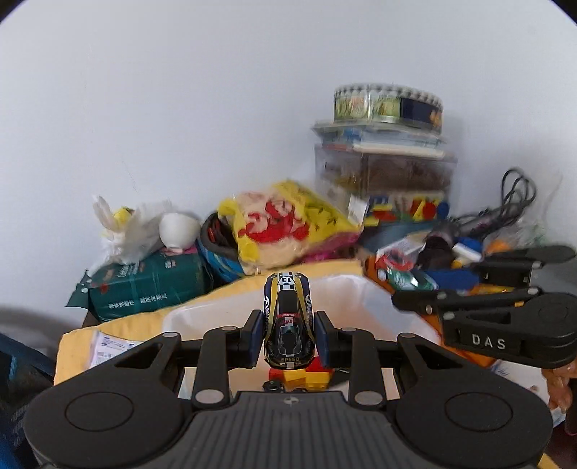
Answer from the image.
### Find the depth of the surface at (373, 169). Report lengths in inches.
20.6in or so.

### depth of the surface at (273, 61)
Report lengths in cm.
54.8cm, roughly.

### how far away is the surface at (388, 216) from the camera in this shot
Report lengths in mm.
551mm from the camera.

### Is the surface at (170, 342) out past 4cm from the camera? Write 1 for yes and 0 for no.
1

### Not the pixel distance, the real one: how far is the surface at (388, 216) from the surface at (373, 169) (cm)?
I get 10.7cm.

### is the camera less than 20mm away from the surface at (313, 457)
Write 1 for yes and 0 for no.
0

